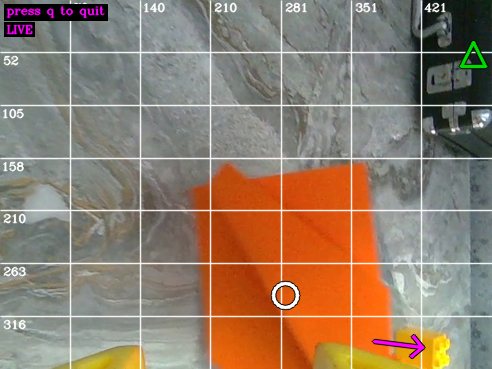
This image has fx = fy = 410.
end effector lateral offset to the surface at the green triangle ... Right by 24.1 cm
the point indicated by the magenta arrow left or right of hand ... Right
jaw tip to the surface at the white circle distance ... 11.9 cm
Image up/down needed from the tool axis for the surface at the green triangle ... Up
